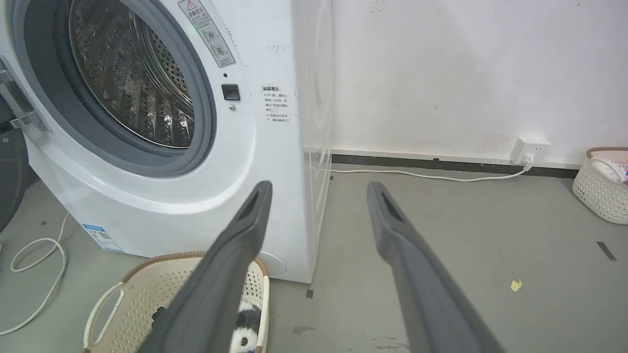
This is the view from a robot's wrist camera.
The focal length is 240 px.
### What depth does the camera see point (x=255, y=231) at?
Approx. 8.3 centimeters.

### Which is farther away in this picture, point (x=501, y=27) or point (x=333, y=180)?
Point (x=333, y=180).

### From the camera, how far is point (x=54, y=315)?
Approx. 55.2 centimeters.

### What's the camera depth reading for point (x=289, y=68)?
Approx. 27.6 centimeters.

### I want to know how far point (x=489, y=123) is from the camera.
Approx. 79.6 centimeters.

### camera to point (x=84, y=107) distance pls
Approx. 45.7 centimeters.

